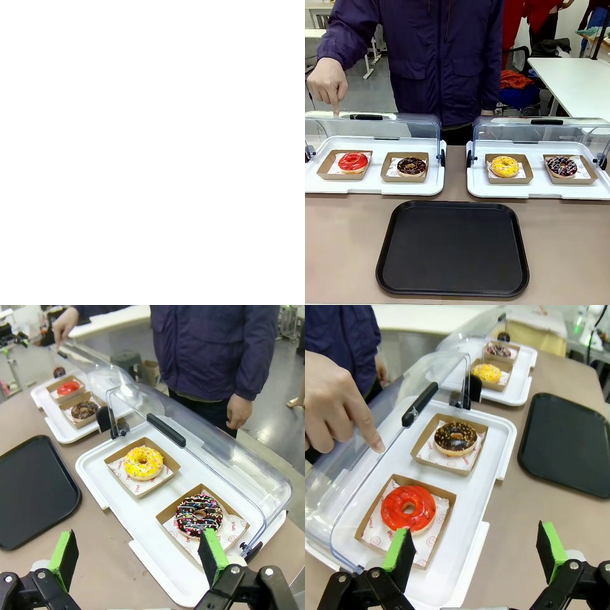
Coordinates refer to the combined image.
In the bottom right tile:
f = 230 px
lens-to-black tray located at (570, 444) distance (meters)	0.551
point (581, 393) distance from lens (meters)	0.723
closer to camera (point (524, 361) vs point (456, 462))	point (456, 462)
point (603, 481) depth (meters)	0.477
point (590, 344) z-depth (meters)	1.161
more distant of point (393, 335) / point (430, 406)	point (393, 335)
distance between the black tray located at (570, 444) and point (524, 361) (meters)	0.452
